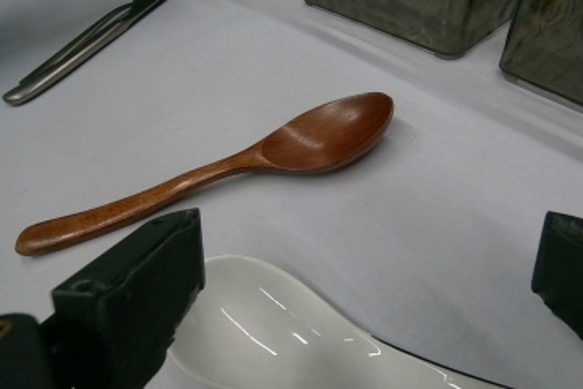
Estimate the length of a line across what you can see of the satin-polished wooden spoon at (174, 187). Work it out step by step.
True span ≈ 17.8 cm
Edge pixels: (17, 240), (391, 115)
Span in the image = √((391 − 17)² + (240 − 115)²) = 394 px
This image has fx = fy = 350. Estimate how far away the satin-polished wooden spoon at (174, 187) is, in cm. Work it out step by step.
Distance from the camera = focal length × true span / span in the image = 350 × 17.8 / 394 = 15.8 cm
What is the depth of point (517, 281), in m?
0.125
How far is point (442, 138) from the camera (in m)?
0.172
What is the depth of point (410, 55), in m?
0.218
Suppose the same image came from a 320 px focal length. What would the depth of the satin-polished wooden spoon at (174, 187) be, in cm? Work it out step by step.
Distance from the camera = focal length × true span / span in the image = 320 × 17.8 / 394 = 14.5 cm
